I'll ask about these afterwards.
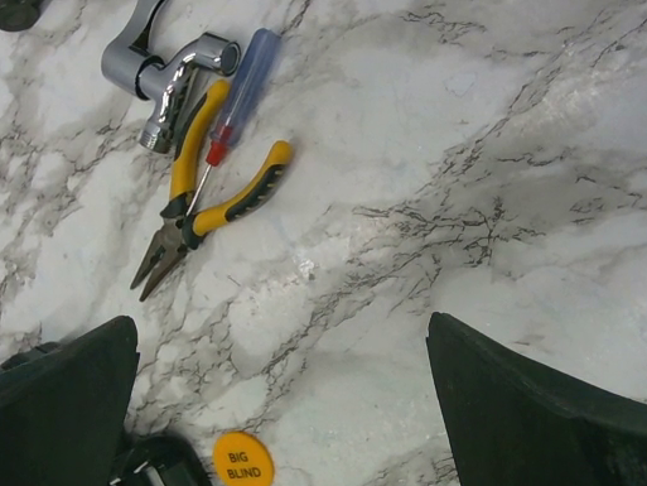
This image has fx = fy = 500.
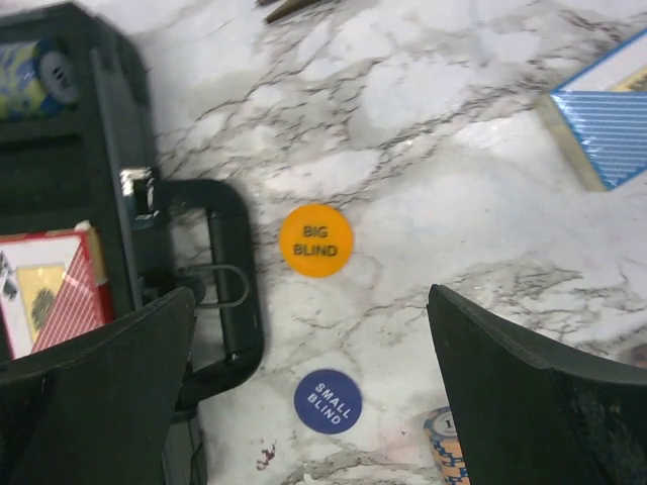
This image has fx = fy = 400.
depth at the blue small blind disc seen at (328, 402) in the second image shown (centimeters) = 28
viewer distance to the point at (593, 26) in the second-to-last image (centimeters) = 23
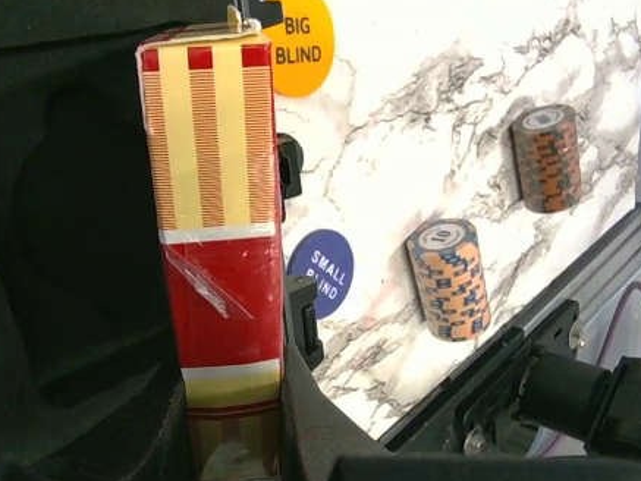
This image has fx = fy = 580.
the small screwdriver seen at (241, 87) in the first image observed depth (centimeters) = 29
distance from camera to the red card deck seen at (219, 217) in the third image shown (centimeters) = 10
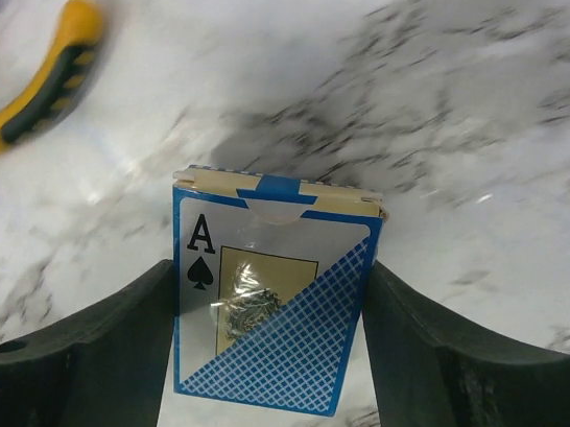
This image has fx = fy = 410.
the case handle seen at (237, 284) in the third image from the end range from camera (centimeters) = 25
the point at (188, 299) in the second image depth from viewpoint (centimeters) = 14
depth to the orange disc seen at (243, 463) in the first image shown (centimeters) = 34
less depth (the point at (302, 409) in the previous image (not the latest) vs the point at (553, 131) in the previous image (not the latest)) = point at (302, 409) in the previous image (not the latest)
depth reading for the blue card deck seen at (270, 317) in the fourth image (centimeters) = 14
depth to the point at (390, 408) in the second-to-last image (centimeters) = 38
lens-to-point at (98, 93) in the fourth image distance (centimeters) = 15
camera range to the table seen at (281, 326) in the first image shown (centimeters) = 32
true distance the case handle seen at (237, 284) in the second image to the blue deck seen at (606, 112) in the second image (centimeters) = 23
